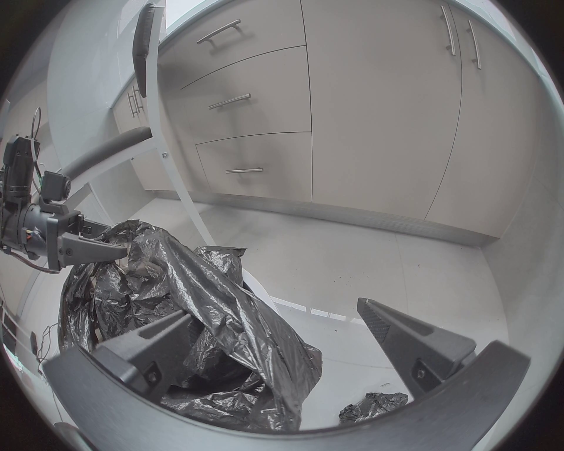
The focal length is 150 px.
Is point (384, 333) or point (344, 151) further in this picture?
point (344, 151)

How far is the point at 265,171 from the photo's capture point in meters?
0.487

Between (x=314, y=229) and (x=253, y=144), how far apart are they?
1.199 feet

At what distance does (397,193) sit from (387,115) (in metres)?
0.212

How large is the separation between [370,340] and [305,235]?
377 mm

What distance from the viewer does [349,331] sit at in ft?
0.950

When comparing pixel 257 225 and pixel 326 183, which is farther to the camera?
pixel 257 225

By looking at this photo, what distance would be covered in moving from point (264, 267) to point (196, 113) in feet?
1.898

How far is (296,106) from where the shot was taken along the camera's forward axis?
0.326 metres

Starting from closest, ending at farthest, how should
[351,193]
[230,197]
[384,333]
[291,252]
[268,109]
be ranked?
1. [384,333]
2. [268,109]
3. [351,193]
4. [291,252]
5. [230,197]

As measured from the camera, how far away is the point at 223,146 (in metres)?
0.475

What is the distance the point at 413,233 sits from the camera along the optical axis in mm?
475

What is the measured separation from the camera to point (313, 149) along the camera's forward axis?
38.7 centimetres

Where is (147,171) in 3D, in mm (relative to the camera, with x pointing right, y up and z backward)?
(-853, 341, -732)

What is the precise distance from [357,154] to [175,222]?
86.1 cm

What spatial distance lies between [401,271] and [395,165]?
0.310 meters

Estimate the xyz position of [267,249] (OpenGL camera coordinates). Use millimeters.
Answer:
(-52, -80, -514)

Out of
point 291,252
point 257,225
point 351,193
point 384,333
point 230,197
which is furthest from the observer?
point 230,197

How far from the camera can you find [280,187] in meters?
0.508

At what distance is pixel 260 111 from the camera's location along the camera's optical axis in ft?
1.184

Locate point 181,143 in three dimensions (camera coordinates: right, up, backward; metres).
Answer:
(-0.430, 0.348, -0.522)

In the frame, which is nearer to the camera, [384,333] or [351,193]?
[384,333]

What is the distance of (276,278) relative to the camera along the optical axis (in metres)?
0.423
